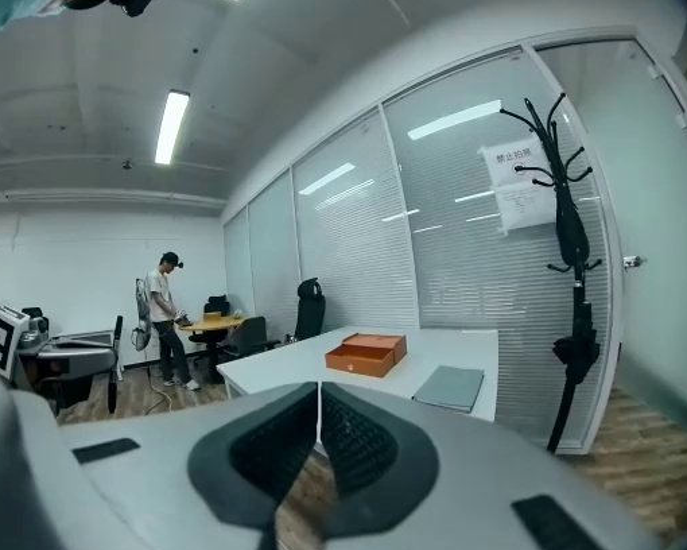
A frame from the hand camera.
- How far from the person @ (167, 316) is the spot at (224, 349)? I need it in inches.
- 31.8 inches
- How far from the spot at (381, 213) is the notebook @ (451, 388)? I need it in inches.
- 45.6 inches
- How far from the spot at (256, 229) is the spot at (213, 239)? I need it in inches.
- 61.1 inches
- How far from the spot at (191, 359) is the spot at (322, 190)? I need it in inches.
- 137.2 inches
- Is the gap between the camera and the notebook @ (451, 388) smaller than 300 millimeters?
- nope
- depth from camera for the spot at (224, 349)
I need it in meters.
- 2.192 meters
